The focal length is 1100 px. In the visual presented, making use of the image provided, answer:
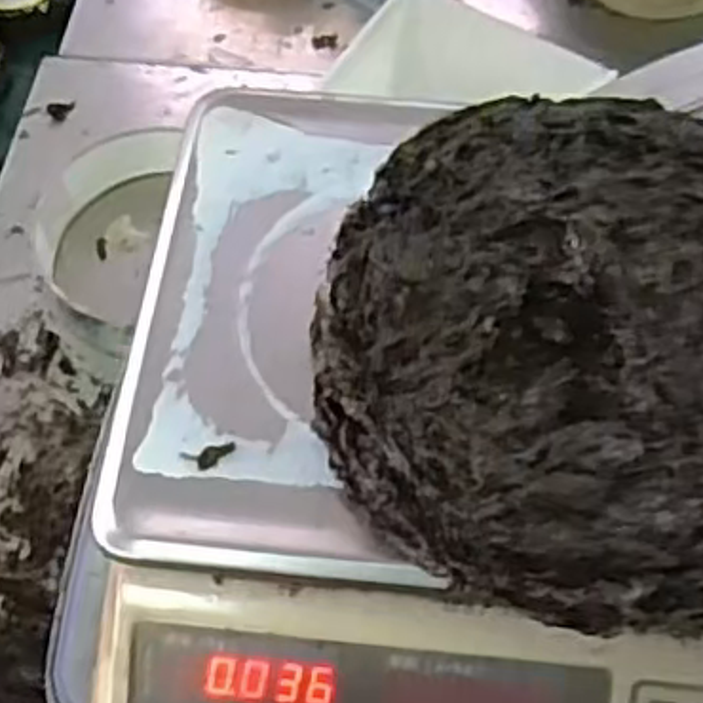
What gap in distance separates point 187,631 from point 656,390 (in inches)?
7.76

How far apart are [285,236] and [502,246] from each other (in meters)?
0.099

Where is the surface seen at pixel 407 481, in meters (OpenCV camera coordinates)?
(0.019, 0.044, 0.377)

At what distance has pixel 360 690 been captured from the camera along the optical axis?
0.424 meters

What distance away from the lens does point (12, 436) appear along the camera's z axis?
74.0 centimetres

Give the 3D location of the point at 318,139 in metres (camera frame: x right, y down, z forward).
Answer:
(-0.015, -0.095, 0.491)

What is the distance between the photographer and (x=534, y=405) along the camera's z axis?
382 mm

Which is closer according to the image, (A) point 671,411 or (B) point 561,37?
(A) point 671,411

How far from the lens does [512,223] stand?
421mm

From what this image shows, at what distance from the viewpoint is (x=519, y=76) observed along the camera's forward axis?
84.0 centimetres

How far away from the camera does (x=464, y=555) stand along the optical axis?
1.220 ft

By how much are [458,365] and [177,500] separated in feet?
0.380

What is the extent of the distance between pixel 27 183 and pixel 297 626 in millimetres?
549

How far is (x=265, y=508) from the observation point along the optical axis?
0.410 m

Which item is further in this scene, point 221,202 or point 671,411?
point 221,202

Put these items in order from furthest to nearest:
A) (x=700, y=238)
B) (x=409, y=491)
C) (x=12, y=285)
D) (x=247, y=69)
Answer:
(x=247, y=69)
(x=12, y=285)
(x=700, y=238)
(x=409, y=491)

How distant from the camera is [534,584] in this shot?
1.182ft

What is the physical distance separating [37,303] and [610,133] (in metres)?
0.486

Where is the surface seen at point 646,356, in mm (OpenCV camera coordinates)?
(106, 2, 396)

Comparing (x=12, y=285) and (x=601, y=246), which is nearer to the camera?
(x=601, y=246)

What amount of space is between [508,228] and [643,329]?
2.49 inches

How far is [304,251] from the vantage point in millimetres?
466

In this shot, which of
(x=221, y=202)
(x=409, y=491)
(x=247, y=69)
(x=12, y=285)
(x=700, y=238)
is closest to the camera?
(x=409, y=491)
